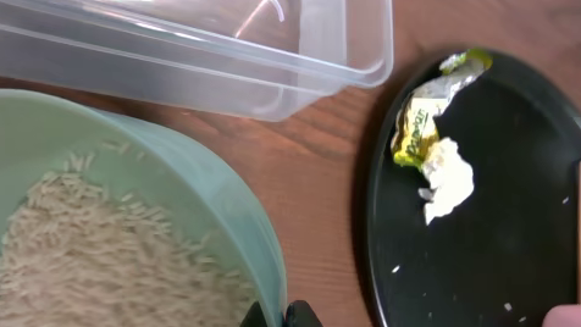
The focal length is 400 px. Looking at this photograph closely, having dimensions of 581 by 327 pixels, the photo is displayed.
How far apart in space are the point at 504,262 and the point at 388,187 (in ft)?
0.49

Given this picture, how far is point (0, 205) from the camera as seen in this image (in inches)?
4.61

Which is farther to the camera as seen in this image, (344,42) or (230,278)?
(344,42)

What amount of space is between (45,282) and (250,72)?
0.12 m

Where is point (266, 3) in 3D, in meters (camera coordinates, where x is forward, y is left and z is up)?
(0.305, 0.018, 0.121)

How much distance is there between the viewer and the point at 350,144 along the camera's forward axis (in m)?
0.32

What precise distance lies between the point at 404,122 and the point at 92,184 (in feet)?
0.81

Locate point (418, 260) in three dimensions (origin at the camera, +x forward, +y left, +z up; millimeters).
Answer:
(314, -101, -77)

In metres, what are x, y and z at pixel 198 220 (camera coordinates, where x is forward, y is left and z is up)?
(0.109, 0.026, -0.016)

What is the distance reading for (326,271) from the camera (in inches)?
11.01

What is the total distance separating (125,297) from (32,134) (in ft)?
0.18

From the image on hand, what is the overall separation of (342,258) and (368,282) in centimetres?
2.8

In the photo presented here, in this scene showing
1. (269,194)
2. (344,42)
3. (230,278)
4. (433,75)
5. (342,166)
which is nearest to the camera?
(230,278)

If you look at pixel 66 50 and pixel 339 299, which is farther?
pixel 339 299

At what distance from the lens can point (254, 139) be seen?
0.28m

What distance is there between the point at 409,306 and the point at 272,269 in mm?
235

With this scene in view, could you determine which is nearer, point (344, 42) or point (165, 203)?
point (165, 203)

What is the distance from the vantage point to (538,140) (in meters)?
0.43

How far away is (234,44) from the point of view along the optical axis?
17.1 cm

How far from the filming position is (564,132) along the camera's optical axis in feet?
1.47

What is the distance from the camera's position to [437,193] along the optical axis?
0.32 m

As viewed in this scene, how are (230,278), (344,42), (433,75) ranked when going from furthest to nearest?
(433,75), (344,42), (230,278)

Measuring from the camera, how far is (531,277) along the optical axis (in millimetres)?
376
